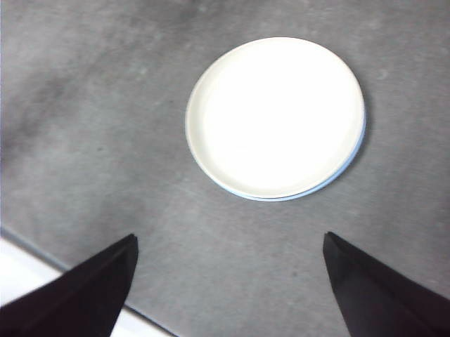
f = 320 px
**How broad is the white plate near (273, 116) (cm)? Number only.**
21.6

**For this image, determine the depth of the white strip. Report lengths in cm. Number only.**
40.2

**When you look at this picture and think about how far things are from the camera, which would you say is nearer, the blue plate near (351, 158) or the white plate near (273, 116)?**
blue plate

